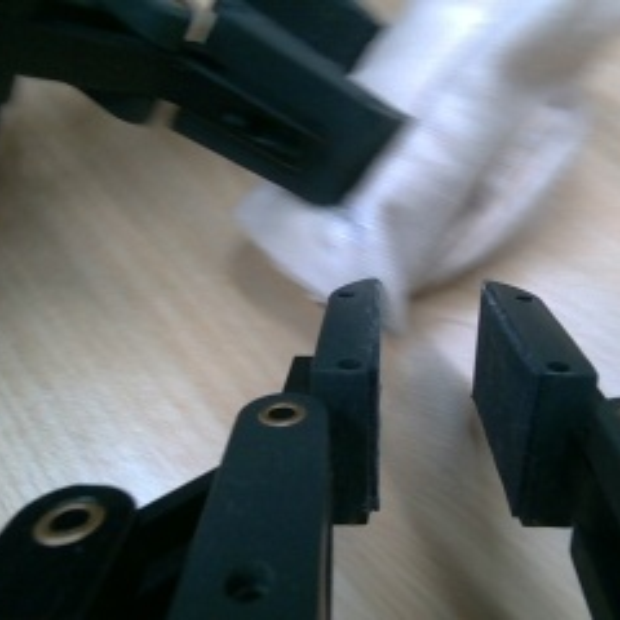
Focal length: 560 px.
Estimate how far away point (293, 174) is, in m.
0.109
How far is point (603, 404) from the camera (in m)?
0.069
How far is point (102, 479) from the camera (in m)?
0.111
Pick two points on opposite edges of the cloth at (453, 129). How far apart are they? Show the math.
Physical span ≈ 5.2 cm
Endpoints: (365, 57), (541, 201)
Span in pixels = √((541 - 365)² + (201 - 57)²) = 227 px
